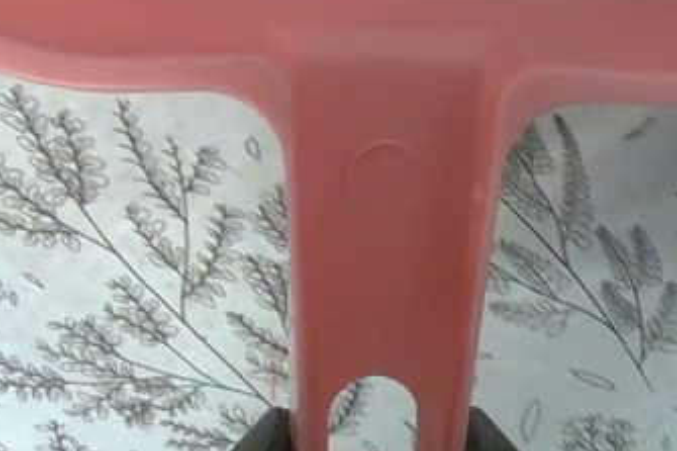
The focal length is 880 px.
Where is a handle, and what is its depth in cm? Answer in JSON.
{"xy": [393, 154], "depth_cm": 10.4}
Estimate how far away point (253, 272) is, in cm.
17.8
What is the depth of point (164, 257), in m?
0.18
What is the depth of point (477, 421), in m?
0.14
